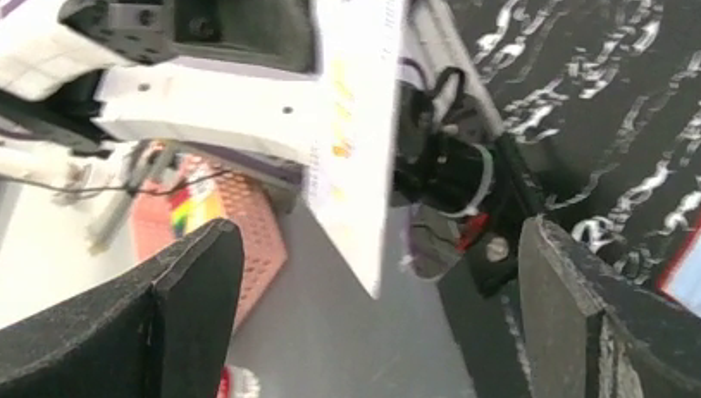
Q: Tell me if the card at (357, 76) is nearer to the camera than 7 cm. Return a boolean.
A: false
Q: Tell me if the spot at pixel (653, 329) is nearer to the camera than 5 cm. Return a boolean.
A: false
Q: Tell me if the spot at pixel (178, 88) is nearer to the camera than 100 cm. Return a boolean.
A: true
